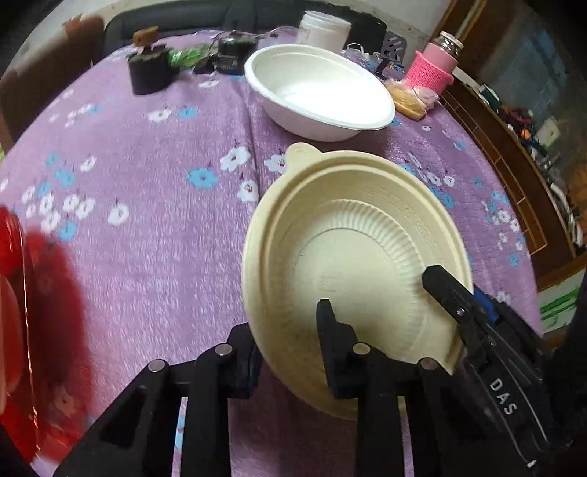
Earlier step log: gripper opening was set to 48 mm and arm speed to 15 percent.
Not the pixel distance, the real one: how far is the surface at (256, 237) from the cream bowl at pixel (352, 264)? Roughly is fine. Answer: 72 mm.
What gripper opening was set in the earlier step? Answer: The gripper opening was set to 48 mm.
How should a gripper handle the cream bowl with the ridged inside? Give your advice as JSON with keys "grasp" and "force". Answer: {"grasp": "pinch the rim with one finger inside and one outside", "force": "gentle"}
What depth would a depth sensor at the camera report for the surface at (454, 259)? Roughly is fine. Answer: 123 mm.
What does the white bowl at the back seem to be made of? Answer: Smooth, probably plastic
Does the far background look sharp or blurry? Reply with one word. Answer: Blurry
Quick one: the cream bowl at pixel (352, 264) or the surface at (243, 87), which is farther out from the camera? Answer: The surface at (243, 87).
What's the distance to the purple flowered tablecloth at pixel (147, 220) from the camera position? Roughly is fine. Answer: 132 mm.
